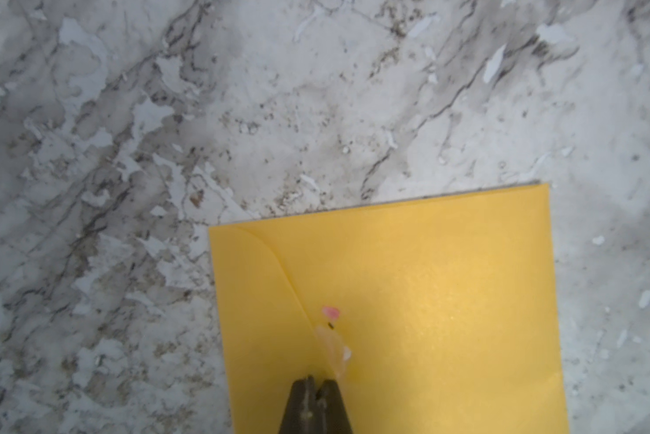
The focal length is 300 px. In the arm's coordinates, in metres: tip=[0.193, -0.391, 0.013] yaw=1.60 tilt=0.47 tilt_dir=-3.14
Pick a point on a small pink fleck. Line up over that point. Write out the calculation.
Small pink fleck: at (330, 310)
Where the gripper would land: (309, 389)
Offset right in the image ≈ 0.007 m
Offset up in the image ≈ 0.024 m
Image right, in the arm's axes = (cos(yaw), sin(yaw)) = (cos(1.60), sin(1.60)) = (-0.029, 1.000)
Image up, in the arm's axes = (-sin(yaw), cos(yaw)) = (-1.000, -0.029)
Move = offset right * image right + offset up * image up = 0.007 * (-0.029, 1.000) + 0.024 * (-1.000, -0.029) = (-0.024, 0.006) m
Goal = tip + move = (0.193, -0.391) + (-0.024, 0.006) = (0.169, -0.385) m
Distance to move = sqrt((-0.024)^2 + 0.006^2) = 0.025 m
Lined up already (within 0.02 m)? 0.025 >= 0.02, so no
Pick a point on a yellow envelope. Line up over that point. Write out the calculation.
Yellow envelope: at (431, 298)
Where the gripper would land: (309, 389)
Offset right in the image ≈ 0.039 m
Offset up in the image ≈ 0.028 m
Image right, in the arm's axes = (cos(yaw), sin(yaw)) = (cos(1.60), sin(1.60)) = (-0.029, 1.000)
Image up, in the arm's axes = (-sin(yaw), cos(yaw)) = (-1.000, -0.029)
Move = offset right * image right + offset up * image up = 0.039 * (-0.029, 1.000) + 0.028 * (-1.000, -0.029) = (-0.029, 0.038) m
Goal = tip + move = (0.193, -0.391) + (-0.029, 0.038) = (0.164, -0.353) m
Distance to move = sqrt((-0.029)^2 + 0.038^2) = 0.048 m
Lined up already (within 0.02 m)? 0.048 >= 0.02, so no
